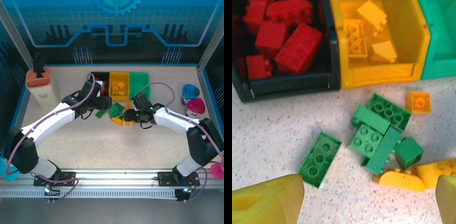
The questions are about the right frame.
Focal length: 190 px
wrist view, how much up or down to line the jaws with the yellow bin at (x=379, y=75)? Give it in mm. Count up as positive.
+5

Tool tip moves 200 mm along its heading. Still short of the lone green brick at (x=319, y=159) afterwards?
No.

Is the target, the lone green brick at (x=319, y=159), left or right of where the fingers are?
left

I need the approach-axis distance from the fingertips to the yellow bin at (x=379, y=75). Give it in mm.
190

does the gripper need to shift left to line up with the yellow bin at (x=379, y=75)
No.

